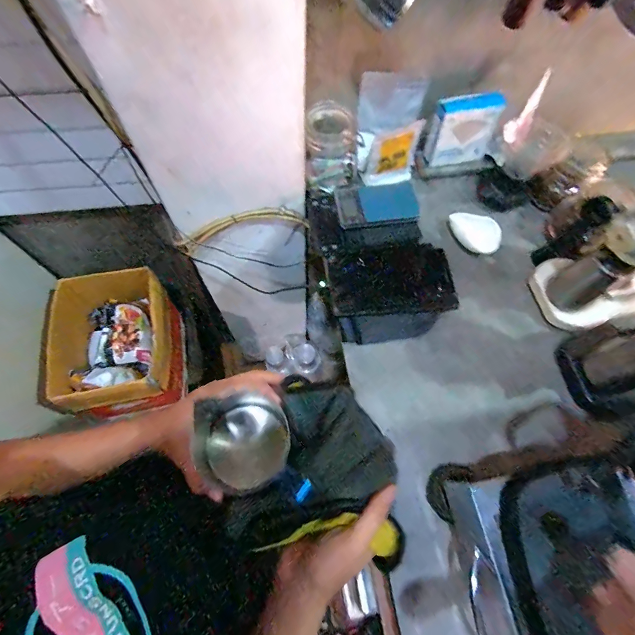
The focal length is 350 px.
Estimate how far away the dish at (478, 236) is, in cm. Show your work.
Edge pixels: (450, 231), (501, 231)
True span ~ 9.1 cm
Span in pixels = 501 - 450 = 51 px
Depth = focal length * true span / span in pixels = 350 * 9.1 / 51 = 62.5 cm
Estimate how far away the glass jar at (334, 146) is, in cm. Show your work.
Edge pixels: (331, 100), (331, 193)
True span ~ 16.9 cm
Span in pixels = 193 - 100 = 93 px
Depth = focal length * true span / span in pixels = 350 * 16.9 / 93 = 63.6 cm
